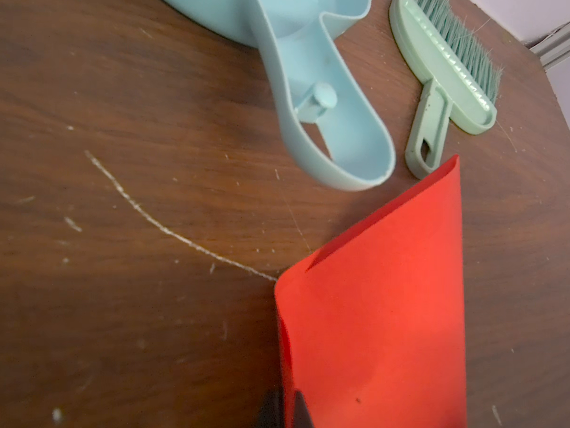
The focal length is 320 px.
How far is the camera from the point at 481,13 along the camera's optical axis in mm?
382

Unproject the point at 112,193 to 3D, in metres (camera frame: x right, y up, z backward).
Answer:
(-0.050, 0.005, -0.092)

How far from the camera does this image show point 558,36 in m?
0.474

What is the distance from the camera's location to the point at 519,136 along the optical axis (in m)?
0.321

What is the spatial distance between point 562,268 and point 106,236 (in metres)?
0.342

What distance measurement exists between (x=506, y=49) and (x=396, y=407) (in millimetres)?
438

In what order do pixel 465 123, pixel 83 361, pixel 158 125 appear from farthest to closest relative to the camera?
pixel 465 123 → pixel 158 125 → pixel 83 361

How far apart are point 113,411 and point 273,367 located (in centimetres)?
4.6

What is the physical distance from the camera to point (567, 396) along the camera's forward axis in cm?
20.8

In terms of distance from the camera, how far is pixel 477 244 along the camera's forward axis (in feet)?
0.671

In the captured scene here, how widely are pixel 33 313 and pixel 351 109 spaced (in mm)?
100

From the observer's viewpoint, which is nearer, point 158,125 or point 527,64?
point 158,125

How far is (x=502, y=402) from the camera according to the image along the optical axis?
0.166 metres

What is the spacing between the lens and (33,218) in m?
0.079

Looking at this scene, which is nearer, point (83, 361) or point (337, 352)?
point (83, 361)

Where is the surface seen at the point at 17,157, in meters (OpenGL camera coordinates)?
(-0.070, 0.014, -0.081)

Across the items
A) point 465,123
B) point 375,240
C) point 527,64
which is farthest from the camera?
point 527,64

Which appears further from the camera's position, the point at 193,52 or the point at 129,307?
the point at 193,52

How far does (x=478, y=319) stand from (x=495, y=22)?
395 millimetres

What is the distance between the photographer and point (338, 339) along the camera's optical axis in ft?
0.380

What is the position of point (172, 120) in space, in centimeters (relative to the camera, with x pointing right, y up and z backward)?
(-3.9, 3.0, -10.9)

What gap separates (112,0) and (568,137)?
1.796 feet

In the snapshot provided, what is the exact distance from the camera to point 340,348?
11.5 centimetres
